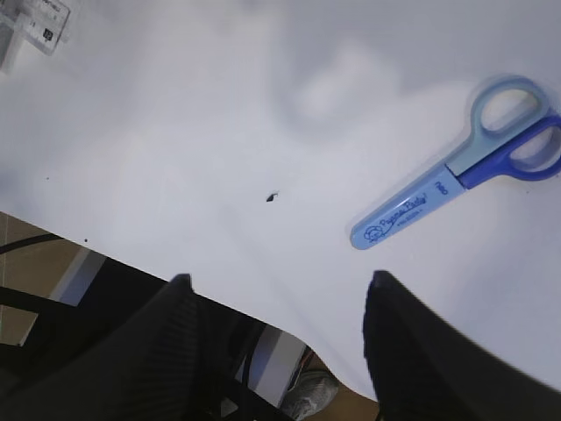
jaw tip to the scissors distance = 145 millimetres
